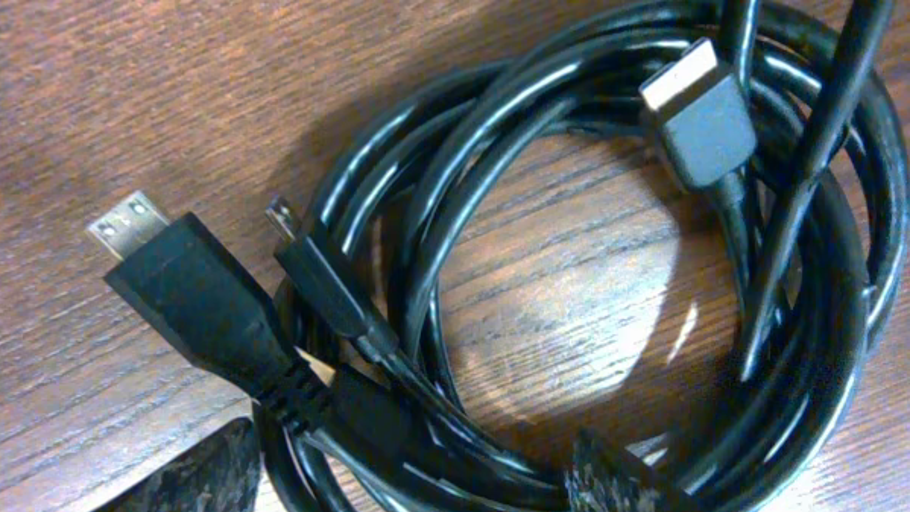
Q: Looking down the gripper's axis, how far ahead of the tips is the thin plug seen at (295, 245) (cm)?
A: 0.8
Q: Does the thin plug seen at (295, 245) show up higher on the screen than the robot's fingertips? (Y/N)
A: Y
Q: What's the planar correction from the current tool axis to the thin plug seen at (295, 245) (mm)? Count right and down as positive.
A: -21, -39
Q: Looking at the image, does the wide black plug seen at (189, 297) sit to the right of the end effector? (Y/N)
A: N
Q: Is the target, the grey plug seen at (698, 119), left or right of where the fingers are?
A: right
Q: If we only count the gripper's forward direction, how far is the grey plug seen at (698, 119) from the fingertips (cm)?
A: 0.9
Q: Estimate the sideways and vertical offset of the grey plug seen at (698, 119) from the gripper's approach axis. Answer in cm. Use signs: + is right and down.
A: 4.4, -6.0
